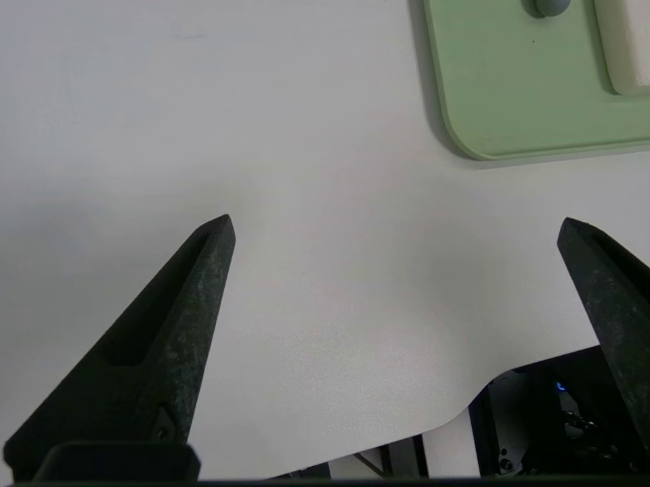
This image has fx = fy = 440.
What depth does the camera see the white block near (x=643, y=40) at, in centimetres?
about 29.2cm
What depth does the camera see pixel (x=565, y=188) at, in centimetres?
about 30.3cm
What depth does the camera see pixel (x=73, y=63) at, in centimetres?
about 25.0cm
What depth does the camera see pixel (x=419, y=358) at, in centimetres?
about 27.4cm
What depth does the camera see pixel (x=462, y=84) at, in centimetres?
about 29.0cm
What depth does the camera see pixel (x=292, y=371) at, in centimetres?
about 25.9cm
